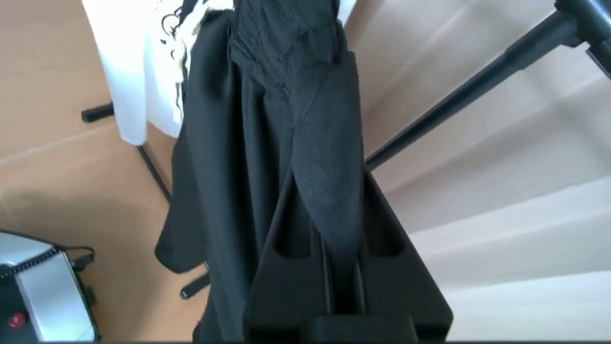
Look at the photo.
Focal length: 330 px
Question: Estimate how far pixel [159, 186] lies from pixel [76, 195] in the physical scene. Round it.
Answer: about 10 in

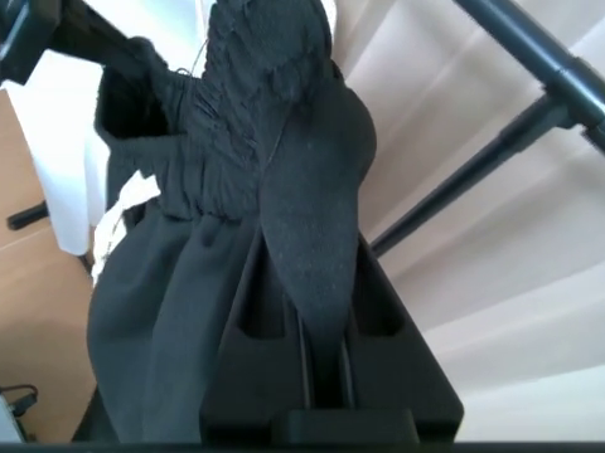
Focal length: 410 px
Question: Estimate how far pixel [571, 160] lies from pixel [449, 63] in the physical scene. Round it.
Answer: about 8 in

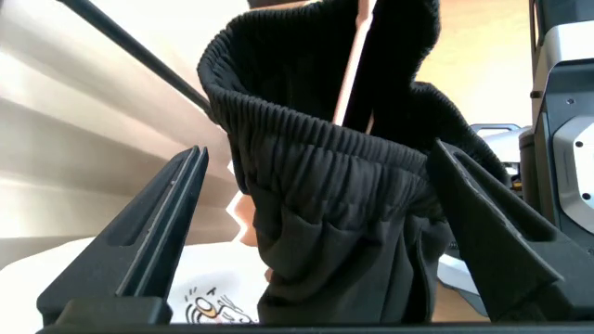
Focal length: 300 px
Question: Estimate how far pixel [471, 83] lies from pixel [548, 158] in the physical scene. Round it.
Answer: about 44 in

